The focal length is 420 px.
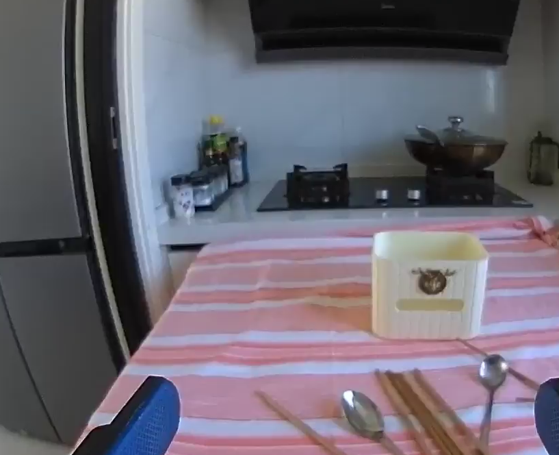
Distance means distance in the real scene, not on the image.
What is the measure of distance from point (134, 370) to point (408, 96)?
1.278 m

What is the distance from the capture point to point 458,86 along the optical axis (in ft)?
4.518

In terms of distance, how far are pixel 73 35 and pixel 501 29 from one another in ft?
4.204

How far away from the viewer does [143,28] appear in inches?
36.51

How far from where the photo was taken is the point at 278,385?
0.494m

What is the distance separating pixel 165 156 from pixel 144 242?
0.254 m

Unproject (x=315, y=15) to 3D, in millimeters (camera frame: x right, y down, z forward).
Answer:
(91, -681, 1236)

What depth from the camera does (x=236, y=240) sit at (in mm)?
1014

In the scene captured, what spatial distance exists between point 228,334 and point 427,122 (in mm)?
1146

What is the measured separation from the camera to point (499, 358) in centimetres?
44.7

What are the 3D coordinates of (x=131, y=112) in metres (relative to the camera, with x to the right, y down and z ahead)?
(-0.350, -0.265, 0.915)

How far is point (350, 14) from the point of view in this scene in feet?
3.997

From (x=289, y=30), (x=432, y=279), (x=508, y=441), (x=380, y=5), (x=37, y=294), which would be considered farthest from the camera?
(x=289, y=30)

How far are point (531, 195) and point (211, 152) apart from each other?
40.86 inches

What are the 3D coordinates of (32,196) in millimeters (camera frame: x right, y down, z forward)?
(-683, -96, 1016)

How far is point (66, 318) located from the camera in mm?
1101

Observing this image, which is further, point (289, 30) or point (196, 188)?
point (289, 30)

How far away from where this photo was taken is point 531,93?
4.361ft

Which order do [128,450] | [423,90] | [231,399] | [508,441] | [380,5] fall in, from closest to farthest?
[128,450] → [508,441] → [231,399] → [380,5] → [423,90]

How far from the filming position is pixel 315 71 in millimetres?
1440

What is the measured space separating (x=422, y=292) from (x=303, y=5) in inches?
41.21

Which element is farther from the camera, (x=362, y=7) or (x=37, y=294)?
(x=362, y=7)
